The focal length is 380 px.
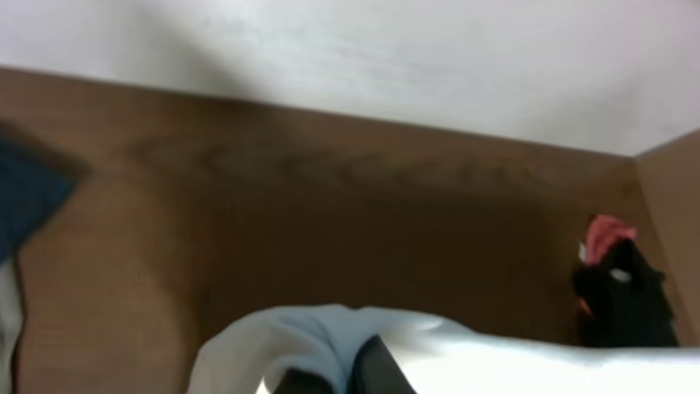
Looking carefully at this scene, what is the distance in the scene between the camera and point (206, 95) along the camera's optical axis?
0.555 metres

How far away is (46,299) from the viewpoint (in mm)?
398

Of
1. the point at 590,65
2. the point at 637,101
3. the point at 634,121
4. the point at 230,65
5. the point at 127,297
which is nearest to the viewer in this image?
the point at 127,297

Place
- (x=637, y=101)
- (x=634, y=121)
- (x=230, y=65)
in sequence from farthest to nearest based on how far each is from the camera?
1. (x=634, y=121)
2. (x=637, y=101)
3. (x=230, y=65)

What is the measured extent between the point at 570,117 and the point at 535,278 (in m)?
0.317

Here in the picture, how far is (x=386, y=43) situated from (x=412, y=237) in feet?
0.960

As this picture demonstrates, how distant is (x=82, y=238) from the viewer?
0.430m

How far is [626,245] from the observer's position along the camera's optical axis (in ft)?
2.502

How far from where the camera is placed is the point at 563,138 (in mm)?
819

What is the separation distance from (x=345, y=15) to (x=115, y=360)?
1.534ft

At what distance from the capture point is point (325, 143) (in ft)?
1.999

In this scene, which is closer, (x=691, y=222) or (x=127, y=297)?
(x=127, y=297)

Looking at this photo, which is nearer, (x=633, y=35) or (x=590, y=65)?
(x=633, y=35)

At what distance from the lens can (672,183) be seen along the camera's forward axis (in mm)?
873

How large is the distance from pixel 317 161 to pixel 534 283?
44.5cm

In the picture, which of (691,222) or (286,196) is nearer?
(286,196)

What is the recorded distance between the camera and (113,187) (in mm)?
462

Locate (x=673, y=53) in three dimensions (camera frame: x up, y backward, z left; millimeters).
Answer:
(218, -584, -490)

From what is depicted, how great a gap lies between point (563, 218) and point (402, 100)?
1.407 feet

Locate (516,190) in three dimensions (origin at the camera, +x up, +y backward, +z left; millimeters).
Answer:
(13, -748, -324)

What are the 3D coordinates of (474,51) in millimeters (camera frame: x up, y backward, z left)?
(202, -531, -172)

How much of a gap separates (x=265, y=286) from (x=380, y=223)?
20.3cm

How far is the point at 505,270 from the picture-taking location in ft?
2.191
